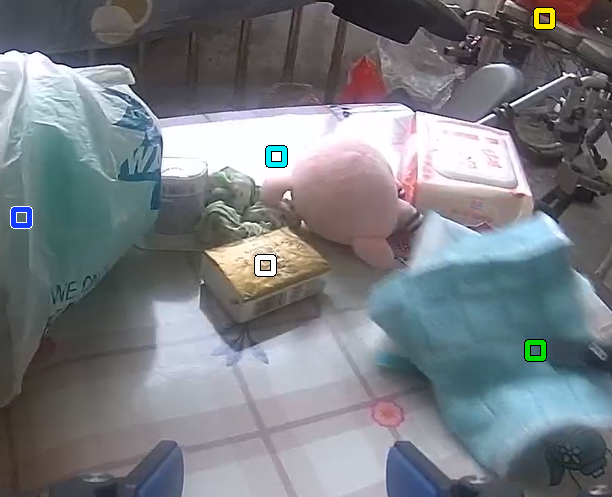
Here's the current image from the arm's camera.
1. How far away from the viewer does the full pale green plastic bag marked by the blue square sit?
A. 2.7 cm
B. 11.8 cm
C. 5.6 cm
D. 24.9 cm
D.
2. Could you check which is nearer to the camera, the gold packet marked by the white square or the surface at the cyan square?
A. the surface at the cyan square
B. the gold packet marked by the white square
B.
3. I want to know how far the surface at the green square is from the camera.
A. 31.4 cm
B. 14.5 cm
A.
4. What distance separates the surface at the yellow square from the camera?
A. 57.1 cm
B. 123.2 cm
B.
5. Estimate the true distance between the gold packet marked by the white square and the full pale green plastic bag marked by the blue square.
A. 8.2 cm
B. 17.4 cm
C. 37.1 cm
B.
